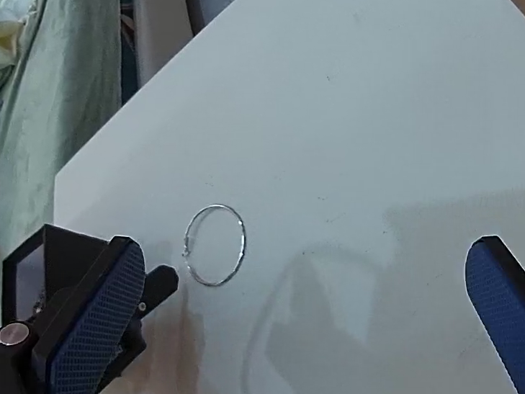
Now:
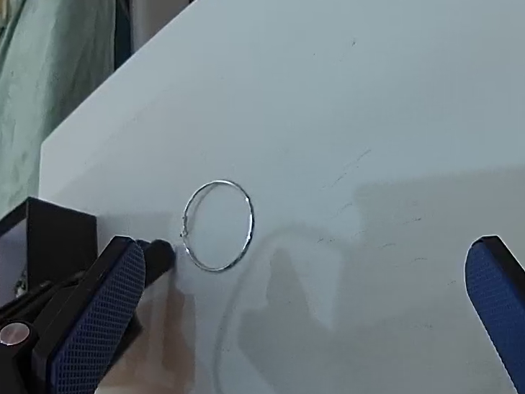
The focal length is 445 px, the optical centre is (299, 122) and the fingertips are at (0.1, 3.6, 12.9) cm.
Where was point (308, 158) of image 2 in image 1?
[293, 182]
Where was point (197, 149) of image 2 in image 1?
[197, 177]
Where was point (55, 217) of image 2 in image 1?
[70, 243]
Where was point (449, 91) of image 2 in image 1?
[415, 117]
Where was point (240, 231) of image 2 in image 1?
[233, 249]
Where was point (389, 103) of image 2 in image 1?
[364, 131]
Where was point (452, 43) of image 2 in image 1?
[417, 73]
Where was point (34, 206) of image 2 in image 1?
[50, 232]
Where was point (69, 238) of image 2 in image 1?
[83, 261]
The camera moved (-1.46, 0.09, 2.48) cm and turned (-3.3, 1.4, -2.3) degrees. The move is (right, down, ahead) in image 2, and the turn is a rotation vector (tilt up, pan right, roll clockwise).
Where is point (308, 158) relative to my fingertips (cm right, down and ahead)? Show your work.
Same point in image 1: (293, 182)
Lens distortion: small
With the camera's turn undone = (293, 182) rotated by (3.3, -1.4, 2.3) degrees = (280, 156)
Shift in x = 280 - 308 = -28 px
Pixels from centre = 280 - 299 = -19 px
Depth = (focal length · move right - pixels from centre · move ahead) / shift = (445 · (-1.46) - (-19) · 2.48) / (-28) = (-649.7 - (-47.12)) / (-28) = -602.58 / (-28) = 21.5 cm
Right of the camera = (x - centre x) · depth / focal length = (308 - 299) · 21.5 / 445 = 0.4 cm
Down from the camera = (y - centre y) · depth / focal length = (158 - 122) · 21.5 / 445 = 1.7 cm
Offset = (right, down, depth) - fingertips = (0.4, 1.7, 21.5) - (0.1, 3.6, 12.9) = (0.3, -1.9, 8.6) cm
Between the fingers? no
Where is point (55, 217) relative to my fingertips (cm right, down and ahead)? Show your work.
Same point in image 1: (70, 243)
Lens distortion: too large to triangulate
Depth ≈ 26.8 cm
Right of the camera ≈ -16.9 cm
Down from the camera ≈ 6.6 cm
Offset = (right, down, depth) - fingertips = (-16.9, 6.6, 26.8) - (0.1, 3.6, 12.9) = (-17.0, 3.0, 13.9) cm
Between the fingers? no
